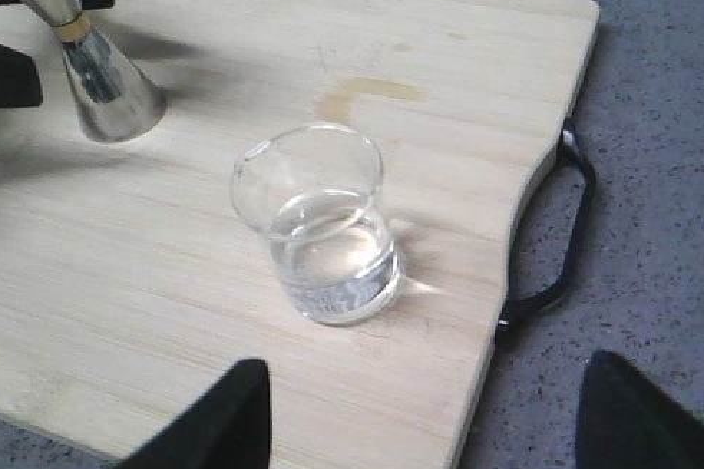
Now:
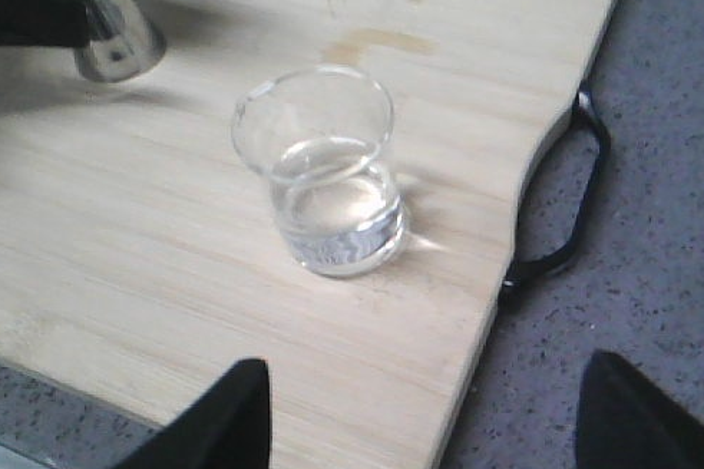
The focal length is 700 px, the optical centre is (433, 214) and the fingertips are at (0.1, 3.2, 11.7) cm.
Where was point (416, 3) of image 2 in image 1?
[403, 51]
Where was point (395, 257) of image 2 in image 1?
[392, 302]
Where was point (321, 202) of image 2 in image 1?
[319, 254]
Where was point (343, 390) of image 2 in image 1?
[348, 437]
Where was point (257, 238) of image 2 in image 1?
[259, 291]
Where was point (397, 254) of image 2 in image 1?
[395, 299]
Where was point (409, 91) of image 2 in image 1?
[399, 137]
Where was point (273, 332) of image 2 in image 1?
[277, 382]
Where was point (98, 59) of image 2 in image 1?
[101, 120]
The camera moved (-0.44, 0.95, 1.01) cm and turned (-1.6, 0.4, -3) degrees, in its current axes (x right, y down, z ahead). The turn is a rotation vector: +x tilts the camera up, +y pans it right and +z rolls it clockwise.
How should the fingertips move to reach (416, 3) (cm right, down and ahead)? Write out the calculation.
In image 1: (403, 51)
Lens distortion: small
Corrected for the turn = (403, 51) rotated by (1.6, -0.4, 3) degrees = (407, 29)
Disparity in y = 29 - 3 = 26 px
Pixels from centre = 29 - 214 = -185 px
Depth = (focal length * move down - pixels from centre * move ahead) / disparity = (700 * 0.95 - (-185) * 1.01) / 26 = (665 - (-186.85)) / 26 = 851.85 / 26 = 32.8 cm
Right of the camera = (x - centre x) * depth / focal length = (416 - 433) * 32.8 / 700 = -0.8 cm
Down from the camera = (y - centre y) * depth / focal length = (3 - 214) * 32.8 / 700 = -9.9 cm
From the fingertips = (right, down, depth) - fingertips = (-0.8, -9.9, 32.8) - (0.1, 3.2, 11.7) = (-0.9, -13.1, 21.1) cm
Would the fingertips close on that exact spot? no
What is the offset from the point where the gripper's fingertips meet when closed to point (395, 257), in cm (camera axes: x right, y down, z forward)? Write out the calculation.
In image 1: (392, 302)
Lens distortion: small
Corrected for the turn = (392, 302) rotated by (1.6, -0.4, 3) degrees = (383, 280)
Disparity in y = 280 - 257 = 23 px
Pixels from centre = 280 - 214 = 66 px
Depth = (focal length * move down - pixels from centre * move ahead) / disparity = (700 * 0.95 - 66 * 1.01) / 23 = (665 - 66.66) / 23 = 598.34 / 23 = 26.0 cm
Right of the camera = (x - centre x) * depth / focal length = (395 - 433) * 26.0 / 700 = -1.4 cm
Down from the camera = (y - centre y) * depth / focal length = (257 - 214) * 26.0 / 700 = 1.6 cm
From the fingertips = (right, down, depth) - fingertips = (-1.4, 1.6, 26.0) - (0.1, 3.2, 11.7) = (-1.5, -1.6, 14.3) cm
Would the fingertips close on that exact spot? no
